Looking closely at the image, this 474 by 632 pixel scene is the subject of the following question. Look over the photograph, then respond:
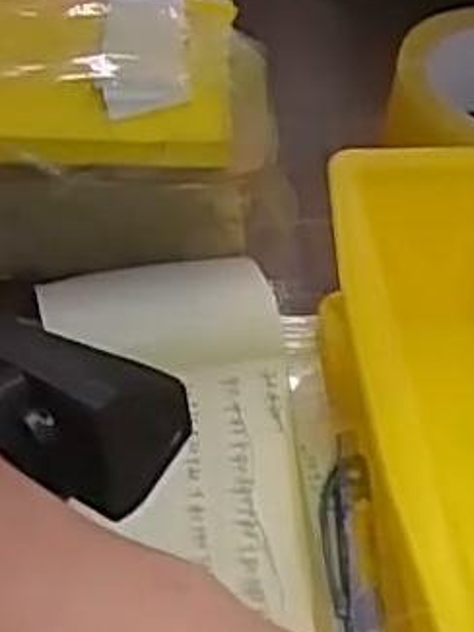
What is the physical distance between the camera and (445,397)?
399 mm

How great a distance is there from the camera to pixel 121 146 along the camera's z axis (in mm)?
351

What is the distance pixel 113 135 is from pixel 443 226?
0.115 metres

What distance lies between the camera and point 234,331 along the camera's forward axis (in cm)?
38.2

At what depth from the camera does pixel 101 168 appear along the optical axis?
1.170ft

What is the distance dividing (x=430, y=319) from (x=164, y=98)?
128 millimetres

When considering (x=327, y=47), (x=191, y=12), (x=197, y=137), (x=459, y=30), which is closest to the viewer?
(x=197, y=137)

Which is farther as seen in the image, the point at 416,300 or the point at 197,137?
the point at 416,300

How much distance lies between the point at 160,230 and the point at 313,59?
0.191 m

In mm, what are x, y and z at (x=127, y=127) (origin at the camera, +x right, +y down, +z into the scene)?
(-34, -59, 350)

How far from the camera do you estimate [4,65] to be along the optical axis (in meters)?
0.366

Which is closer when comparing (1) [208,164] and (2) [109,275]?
(1) [208,164]

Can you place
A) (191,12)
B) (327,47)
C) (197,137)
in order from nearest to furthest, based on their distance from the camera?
(197,137) < (191,12) < (327,47)

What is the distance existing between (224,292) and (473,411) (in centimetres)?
9.4

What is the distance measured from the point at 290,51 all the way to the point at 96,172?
9.12 inches

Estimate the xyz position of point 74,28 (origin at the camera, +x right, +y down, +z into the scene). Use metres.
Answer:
(-0.056, -0.098, 0.378)

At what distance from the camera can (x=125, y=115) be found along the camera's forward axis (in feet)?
1.171

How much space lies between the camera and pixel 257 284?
0.386m

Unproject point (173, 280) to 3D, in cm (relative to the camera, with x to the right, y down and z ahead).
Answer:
(-2.2, -1.2, 39.6)

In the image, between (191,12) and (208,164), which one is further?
(191,12)

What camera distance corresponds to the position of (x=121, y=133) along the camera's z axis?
35.0 centimetres

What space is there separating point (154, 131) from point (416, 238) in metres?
0.097

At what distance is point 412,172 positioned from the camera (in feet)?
1.195
